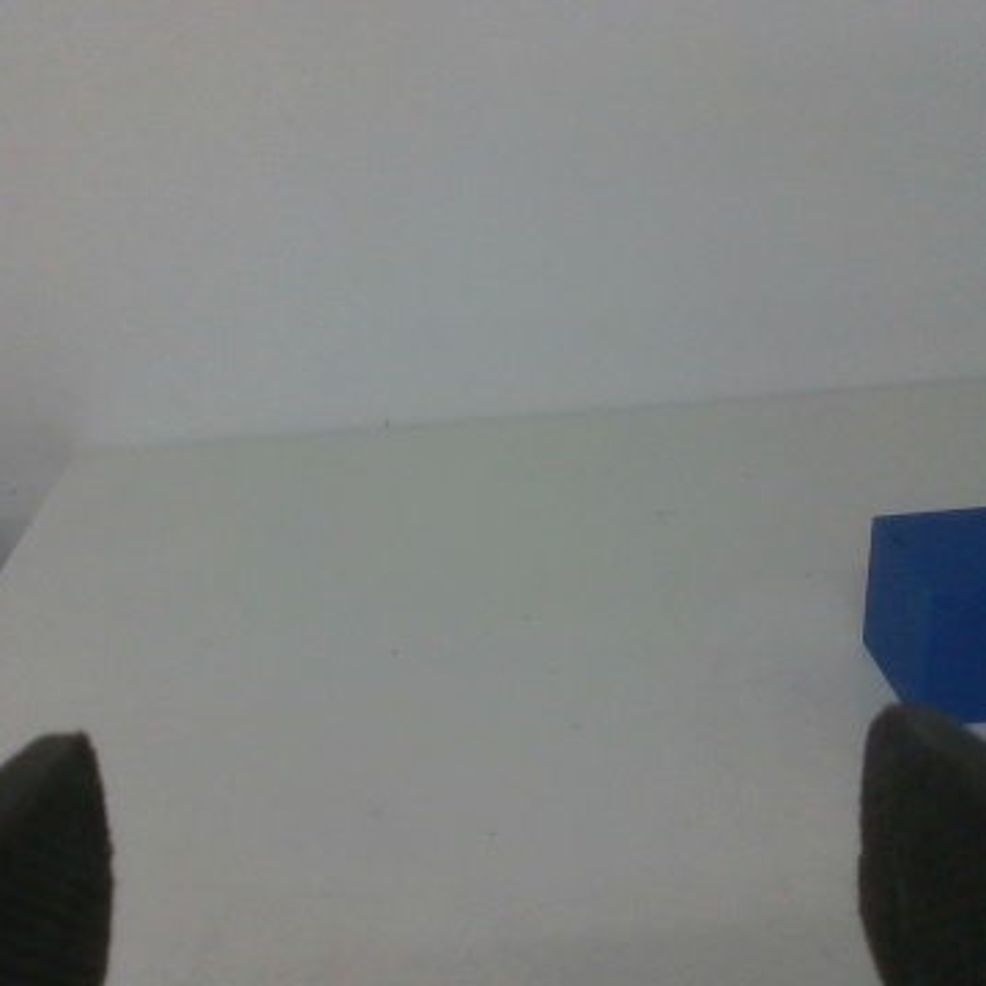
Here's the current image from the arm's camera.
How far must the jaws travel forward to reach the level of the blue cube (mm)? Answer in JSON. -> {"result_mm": 237}
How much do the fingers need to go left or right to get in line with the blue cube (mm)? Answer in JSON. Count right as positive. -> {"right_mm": 154}
